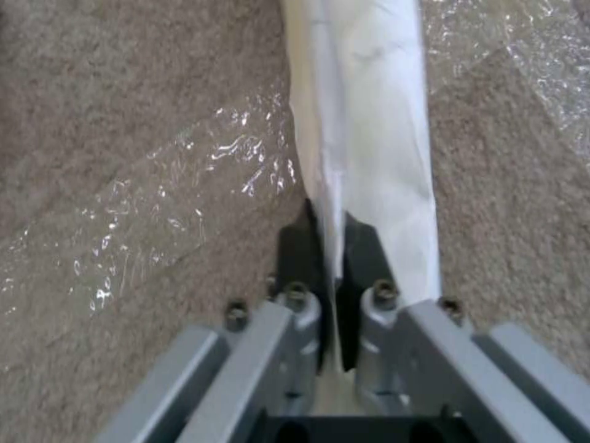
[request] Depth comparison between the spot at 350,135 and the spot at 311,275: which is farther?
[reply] Probably the spot at 350,135.
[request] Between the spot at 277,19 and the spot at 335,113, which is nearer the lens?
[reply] The spot at 335,113.
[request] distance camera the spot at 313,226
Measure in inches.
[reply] The spot at 313,226 sits about 4.6 in away.
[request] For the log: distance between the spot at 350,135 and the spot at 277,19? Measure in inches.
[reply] Somewhere around 2.3 in.
